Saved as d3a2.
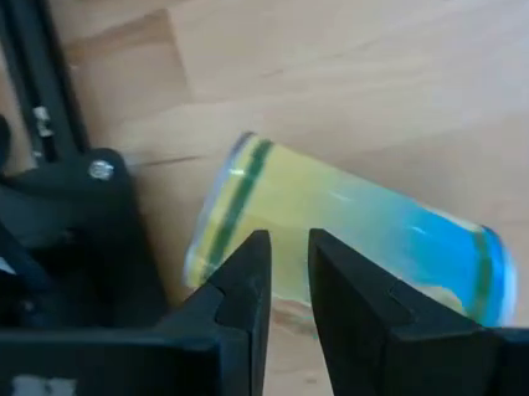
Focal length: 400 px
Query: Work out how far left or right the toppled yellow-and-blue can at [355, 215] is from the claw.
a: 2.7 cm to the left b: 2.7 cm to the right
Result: b
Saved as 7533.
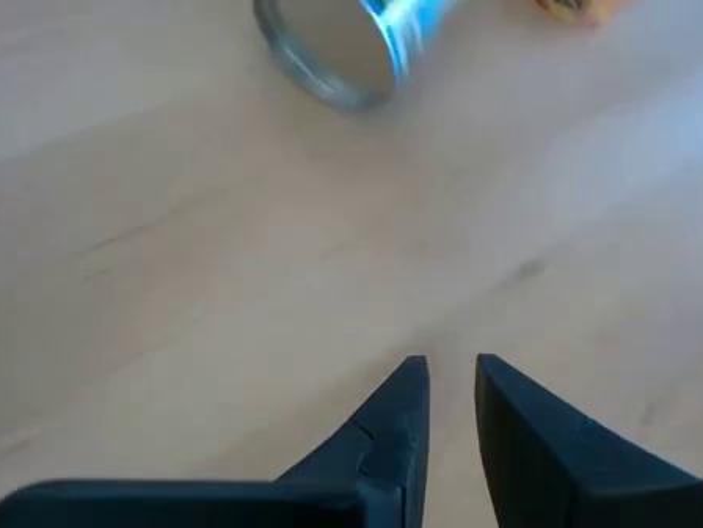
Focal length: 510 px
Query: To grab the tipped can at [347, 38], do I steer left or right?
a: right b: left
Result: b
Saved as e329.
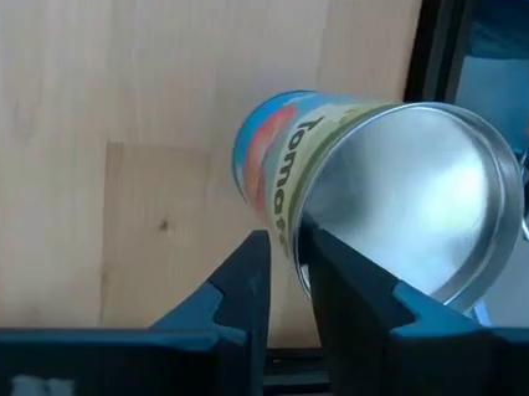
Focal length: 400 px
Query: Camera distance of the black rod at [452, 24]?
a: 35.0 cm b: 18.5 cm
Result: b
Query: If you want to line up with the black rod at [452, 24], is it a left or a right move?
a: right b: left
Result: a
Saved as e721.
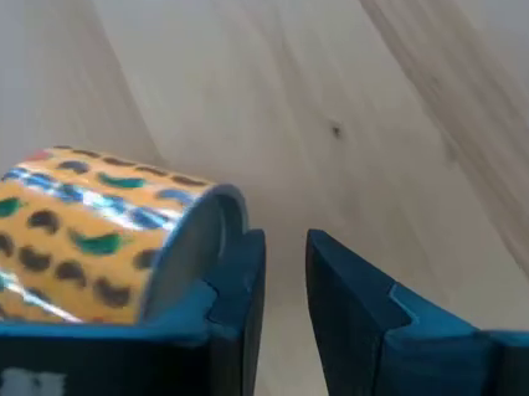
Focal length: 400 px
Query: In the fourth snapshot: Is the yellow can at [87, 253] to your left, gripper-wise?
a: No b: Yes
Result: b
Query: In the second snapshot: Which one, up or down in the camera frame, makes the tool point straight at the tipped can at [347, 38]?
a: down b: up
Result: b
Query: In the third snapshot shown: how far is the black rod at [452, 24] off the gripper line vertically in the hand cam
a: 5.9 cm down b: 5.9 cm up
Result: b
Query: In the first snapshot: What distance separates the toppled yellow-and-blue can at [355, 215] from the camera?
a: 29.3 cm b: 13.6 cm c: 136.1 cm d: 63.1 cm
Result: b
